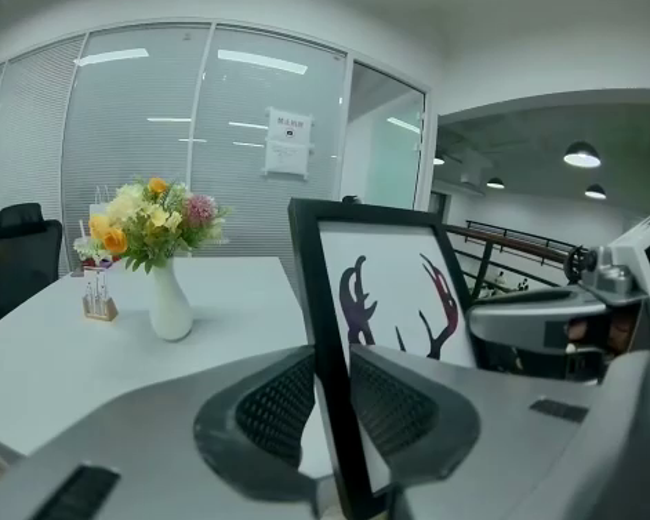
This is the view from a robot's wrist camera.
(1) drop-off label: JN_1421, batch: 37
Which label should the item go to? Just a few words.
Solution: JN_1421
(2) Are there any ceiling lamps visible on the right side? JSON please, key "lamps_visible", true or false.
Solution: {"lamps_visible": true}
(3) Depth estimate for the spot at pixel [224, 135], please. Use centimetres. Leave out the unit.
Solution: 121
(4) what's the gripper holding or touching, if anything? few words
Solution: a black-framed picture
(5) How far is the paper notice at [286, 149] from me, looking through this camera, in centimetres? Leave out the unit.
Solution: 139
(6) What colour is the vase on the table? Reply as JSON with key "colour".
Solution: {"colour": "white"}
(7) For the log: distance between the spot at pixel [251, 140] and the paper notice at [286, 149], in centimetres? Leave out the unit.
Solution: 26
